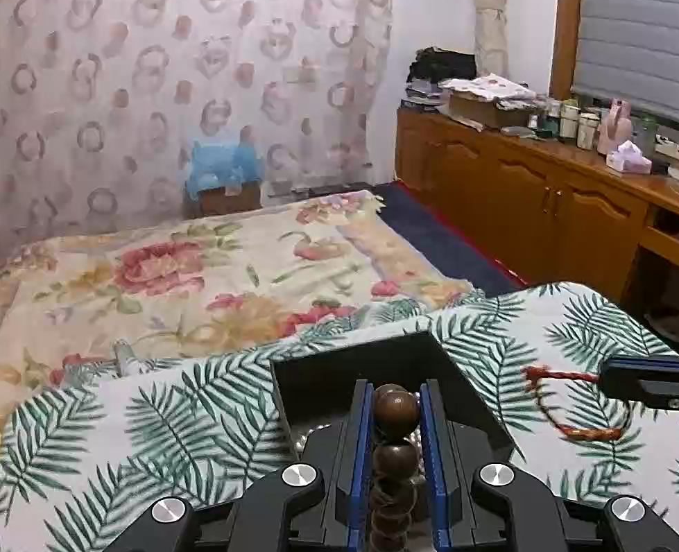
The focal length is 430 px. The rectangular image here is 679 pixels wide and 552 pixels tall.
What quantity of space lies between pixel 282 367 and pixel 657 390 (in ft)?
0.790

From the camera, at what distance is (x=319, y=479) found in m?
0.079

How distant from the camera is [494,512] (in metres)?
0.068

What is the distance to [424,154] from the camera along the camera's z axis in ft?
6.988

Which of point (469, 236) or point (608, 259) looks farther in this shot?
point (469, 236)

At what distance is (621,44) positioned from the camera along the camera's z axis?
1369 millimetres

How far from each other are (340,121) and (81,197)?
137.4cm

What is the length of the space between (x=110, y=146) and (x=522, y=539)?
2.126 meters

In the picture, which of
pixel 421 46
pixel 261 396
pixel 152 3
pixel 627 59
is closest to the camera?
pixel 261 396

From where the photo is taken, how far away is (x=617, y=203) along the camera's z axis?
1.179 m

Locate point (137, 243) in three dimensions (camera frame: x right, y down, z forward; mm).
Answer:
(-641, -103, 1242)

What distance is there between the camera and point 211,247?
1226 mm

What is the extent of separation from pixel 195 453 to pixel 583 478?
29.6cm

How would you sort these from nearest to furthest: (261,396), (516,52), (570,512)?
(570,512), (261,396), (516,52)

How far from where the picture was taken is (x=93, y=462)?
0.276 metres

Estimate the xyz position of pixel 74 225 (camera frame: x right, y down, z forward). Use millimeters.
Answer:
(-1319, -250, 1808)

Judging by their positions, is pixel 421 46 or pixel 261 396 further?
pixel 421 46

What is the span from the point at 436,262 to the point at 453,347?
773mm

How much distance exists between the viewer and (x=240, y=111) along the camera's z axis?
1.959 m

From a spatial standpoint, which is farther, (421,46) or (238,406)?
(421,46)

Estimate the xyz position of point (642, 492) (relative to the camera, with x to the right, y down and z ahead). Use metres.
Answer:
(0.225, 0.167, 0.233)

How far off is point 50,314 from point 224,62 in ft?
4.723

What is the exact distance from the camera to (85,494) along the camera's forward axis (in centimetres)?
25.0
